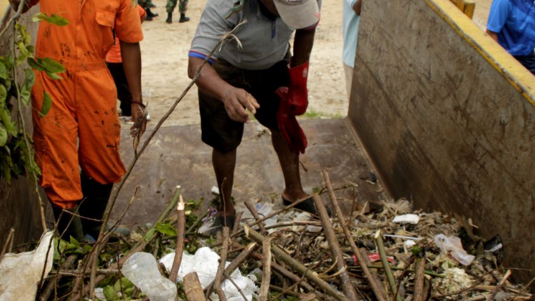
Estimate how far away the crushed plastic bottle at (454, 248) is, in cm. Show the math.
Edges: (435, 235), (474, 260)
True size ≈ 26.9 cm
Size in the image = sqrt((474 - 435)^2 + (260 - 235)^2) = 46 px
Focal length ≈ 570 px
Distance from the camera = focal length * true size / size in the image = 570 * 26.9 / 46 = 333.3 cm
